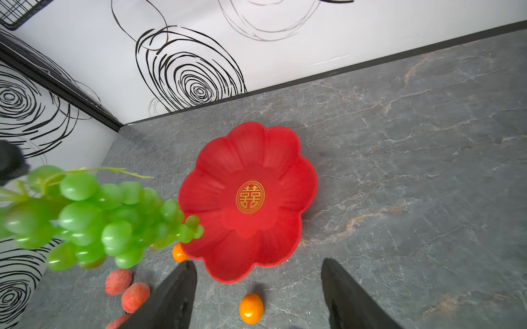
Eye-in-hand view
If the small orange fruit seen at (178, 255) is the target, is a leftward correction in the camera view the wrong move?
no
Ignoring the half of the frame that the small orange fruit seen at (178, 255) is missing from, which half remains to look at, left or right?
left
